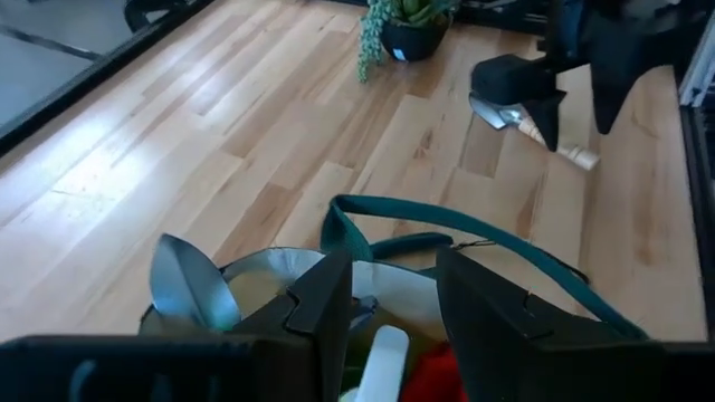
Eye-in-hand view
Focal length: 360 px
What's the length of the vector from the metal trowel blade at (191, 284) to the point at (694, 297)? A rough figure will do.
39 centimetres
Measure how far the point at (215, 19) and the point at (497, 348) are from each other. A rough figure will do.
72 centimetres
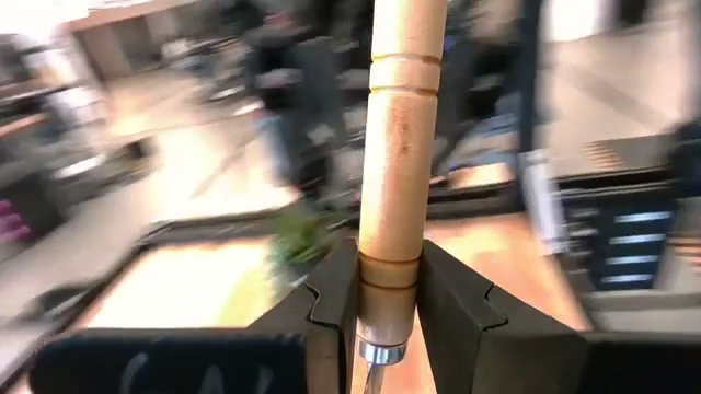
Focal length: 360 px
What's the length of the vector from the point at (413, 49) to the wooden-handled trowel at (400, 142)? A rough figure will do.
2 centimetres
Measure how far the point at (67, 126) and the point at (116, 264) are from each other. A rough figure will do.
476 centimetres
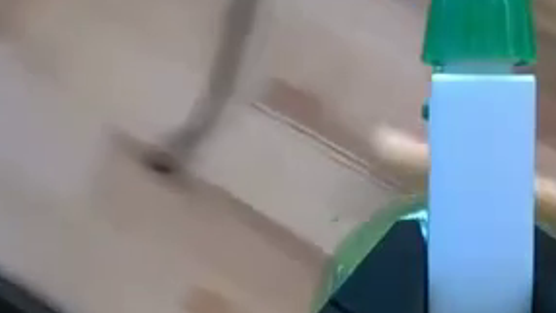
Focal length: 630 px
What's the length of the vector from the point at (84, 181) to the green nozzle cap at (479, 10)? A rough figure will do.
27 centimetres
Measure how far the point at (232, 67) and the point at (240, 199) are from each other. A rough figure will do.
6 centimetres
